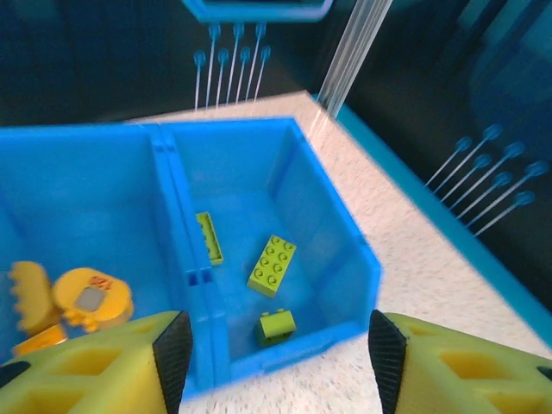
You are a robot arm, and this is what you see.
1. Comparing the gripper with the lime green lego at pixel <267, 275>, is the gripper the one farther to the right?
yes
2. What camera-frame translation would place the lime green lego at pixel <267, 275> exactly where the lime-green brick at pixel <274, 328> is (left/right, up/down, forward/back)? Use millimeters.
8 millimetres to the right, 40 millimetres down, 46 millimetres back
